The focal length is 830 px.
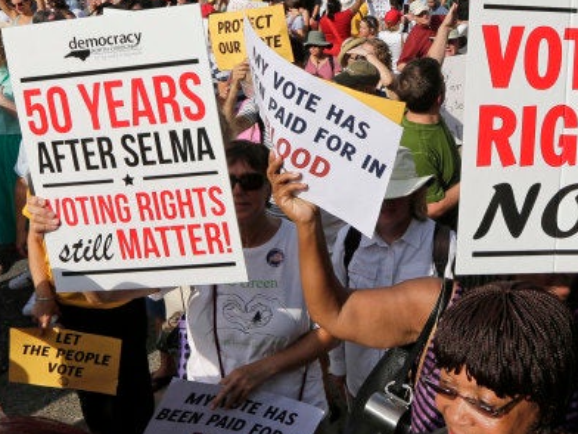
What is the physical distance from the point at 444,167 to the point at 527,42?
7.65ft

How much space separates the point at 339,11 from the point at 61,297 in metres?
8.29

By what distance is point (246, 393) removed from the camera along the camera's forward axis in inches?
119

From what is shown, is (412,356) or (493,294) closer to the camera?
(493,294)

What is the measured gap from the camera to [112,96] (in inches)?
108

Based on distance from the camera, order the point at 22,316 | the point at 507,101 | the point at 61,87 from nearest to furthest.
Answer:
1. the point at 507,101
2. the point at 61,87
3. the point at 22,316

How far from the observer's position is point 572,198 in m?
2.31

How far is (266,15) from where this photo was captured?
6.34 metres

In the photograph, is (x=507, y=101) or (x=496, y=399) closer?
(x=496, y=399)

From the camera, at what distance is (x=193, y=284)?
2829 millimetres

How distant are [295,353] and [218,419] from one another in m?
0.36

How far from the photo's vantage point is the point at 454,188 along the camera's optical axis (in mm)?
4555

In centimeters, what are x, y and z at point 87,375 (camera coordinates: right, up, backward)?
(-78, -61, -328)

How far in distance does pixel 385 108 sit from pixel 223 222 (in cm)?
64

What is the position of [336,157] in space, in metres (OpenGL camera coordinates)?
(0.15, 0.18, -2.55)

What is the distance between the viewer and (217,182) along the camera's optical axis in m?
2.73

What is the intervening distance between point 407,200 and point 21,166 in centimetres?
271

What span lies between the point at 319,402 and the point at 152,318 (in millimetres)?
2380

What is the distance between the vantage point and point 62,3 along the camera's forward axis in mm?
10961

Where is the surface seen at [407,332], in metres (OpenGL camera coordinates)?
(0.38, -0.37, -2.63)

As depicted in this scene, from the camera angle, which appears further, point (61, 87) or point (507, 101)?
point (61, 87)

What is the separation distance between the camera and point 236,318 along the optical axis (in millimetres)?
3088

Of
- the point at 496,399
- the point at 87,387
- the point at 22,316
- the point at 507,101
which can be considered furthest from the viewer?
the point at 22,316
